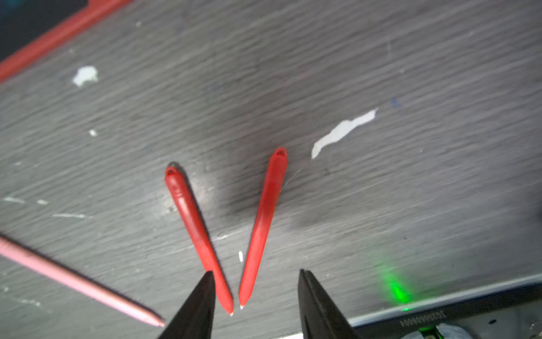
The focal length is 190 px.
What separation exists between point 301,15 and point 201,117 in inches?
2.13

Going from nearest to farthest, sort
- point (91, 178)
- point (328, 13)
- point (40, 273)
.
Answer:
1. point (328, 13)
2. point (91, 178)
3. point (40, 273)

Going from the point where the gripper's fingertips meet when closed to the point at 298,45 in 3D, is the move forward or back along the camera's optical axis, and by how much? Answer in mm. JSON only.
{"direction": "back", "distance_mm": 21}

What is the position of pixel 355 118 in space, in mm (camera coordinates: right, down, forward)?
(42, -22, 87)

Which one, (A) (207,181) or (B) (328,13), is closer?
(B) (328,13)

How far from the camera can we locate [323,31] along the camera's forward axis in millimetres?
72

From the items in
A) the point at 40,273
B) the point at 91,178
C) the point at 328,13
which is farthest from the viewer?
the point at 40,273

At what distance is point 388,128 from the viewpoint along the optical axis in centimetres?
8.9

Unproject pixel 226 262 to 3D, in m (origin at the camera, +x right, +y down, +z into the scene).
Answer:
(-0.025, 0.055, 0.123)

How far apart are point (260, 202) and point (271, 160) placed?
2.3 cm

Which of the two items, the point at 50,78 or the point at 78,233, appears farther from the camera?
the point at 78,233

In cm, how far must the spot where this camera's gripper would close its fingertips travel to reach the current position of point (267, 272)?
3.7

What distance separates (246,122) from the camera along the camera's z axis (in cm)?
8.6

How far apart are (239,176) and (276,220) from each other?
0.111ft

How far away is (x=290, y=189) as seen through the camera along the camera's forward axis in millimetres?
102

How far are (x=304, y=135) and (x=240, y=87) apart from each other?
0.034 meters

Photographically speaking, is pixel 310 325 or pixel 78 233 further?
pixel 78 233

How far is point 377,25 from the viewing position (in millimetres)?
72

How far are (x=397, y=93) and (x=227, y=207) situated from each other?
0.315ft

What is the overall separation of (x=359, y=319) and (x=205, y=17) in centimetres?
21.4

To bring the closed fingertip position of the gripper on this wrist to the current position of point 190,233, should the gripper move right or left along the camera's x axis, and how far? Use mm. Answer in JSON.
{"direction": "left", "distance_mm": 42}

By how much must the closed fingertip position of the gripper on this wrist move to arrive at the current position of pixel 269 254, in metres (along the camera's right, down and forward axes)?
(0.002, 0.000, 0.026)

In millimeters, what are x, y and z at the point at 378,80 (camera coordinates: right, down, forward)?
(48, -35, 80)

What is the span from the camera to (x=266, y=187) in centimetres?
9.6

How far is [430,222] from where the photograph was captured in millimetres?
115

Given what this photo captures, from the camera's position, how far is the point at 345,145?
92 millimetres

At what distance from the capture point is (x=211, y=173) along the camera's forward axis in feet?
0.315
